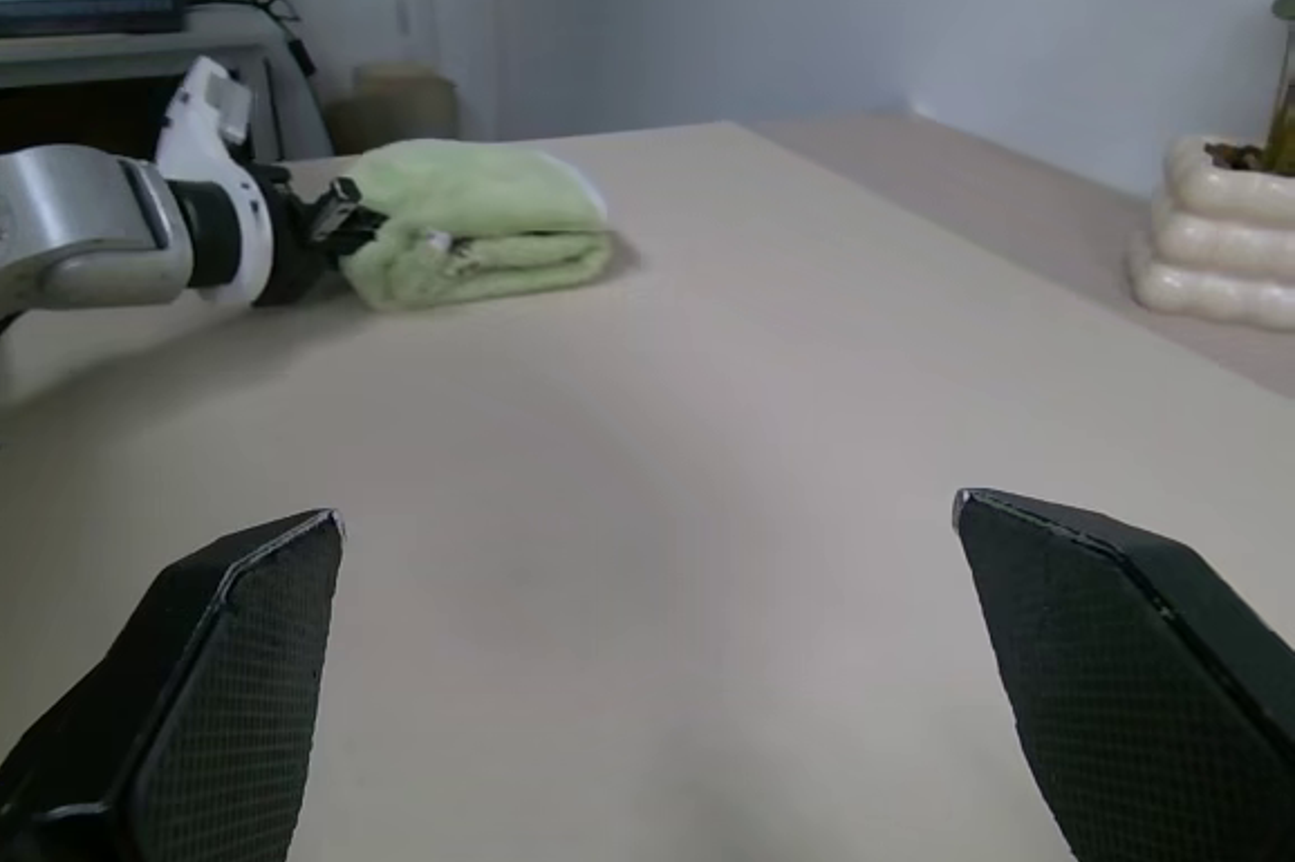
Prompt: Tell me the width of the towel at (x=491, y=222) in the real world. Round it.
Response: 12cm

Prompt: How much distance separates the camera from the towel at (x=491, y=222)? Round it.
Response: 46cm

